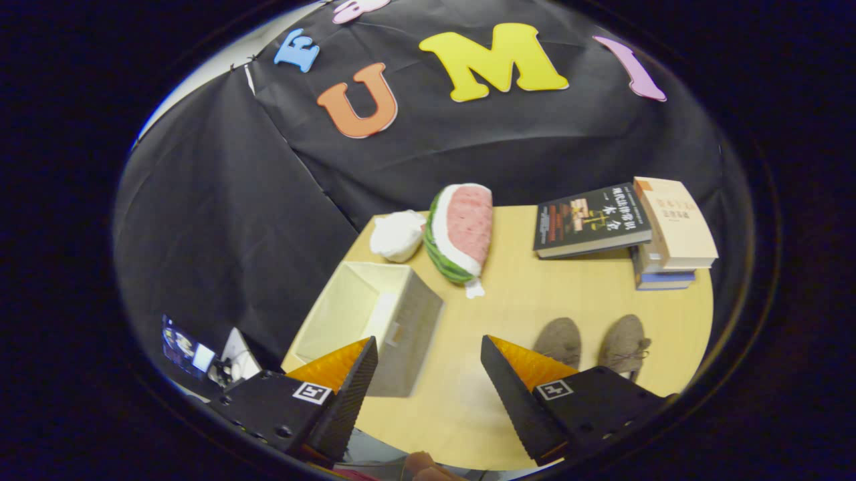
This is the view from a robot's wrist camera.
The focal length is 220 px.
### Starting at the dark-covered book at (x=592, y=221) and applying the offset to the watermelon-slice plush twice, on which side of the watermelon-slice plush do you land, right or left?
left

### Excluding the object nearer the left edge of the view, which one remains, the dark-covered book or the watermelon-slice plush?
the dark-covered book

